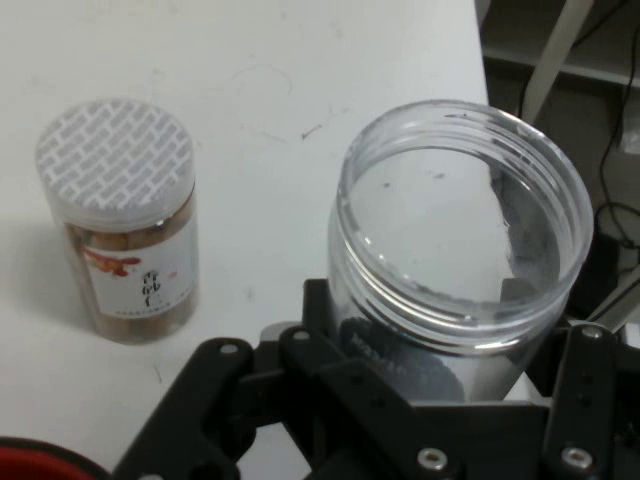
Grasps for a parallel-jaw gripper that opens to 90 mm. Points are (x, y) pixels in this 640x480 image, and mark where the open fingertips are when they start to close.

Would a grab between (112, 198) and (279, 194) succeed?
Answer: No

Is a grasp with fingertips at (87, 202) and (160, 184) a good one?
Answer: No

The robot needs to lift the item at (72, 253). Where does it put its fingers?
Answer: [[24, 212], [218, 181]]

